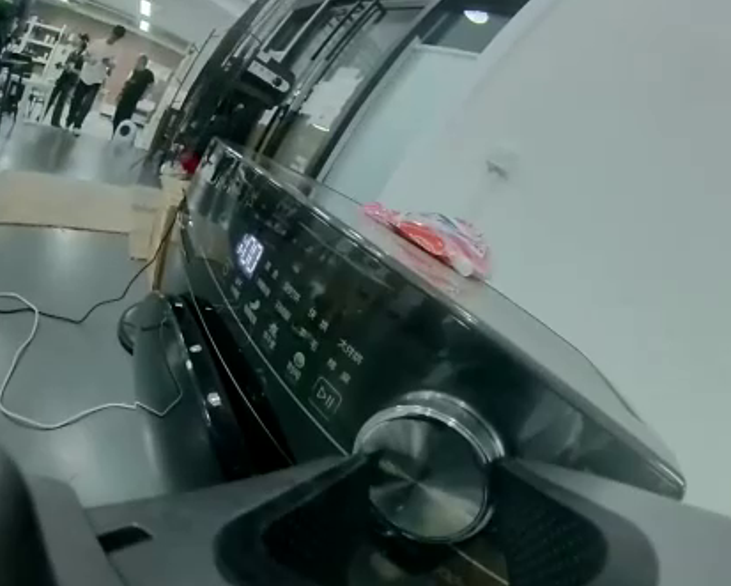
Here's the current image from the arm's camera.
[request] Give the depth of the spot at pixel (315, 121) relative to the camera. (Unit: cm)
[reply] 198.9cm.
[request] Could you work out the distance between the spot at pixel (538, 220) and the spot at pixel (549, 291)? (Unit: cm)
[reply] 22.9cm.
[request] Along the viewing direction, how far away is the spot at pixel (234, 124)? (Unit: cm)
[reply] 84.7cm.
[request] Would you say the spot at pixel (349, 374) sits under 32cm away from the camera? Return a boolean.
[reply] True
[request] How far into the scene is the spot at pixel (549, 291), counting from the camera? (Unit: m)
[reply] 0.672m.
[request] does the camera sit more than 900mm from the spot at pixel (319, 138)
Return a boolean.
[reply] True
